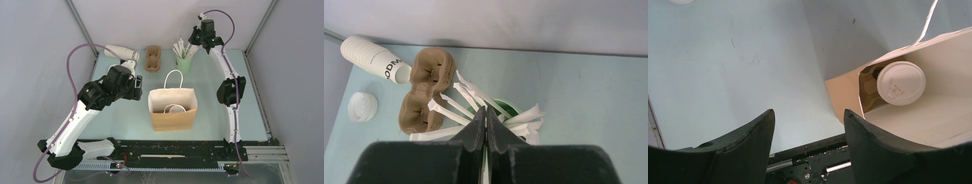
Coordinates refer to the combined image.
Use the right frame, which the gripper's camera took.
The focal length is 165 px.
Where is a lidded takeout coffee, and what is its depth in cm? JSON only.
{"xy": [901, 82], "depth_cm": 32.5}
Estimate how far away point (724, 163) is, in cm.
6.3
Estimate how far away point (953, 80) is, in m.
0.300
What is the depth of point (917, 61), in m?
0.374
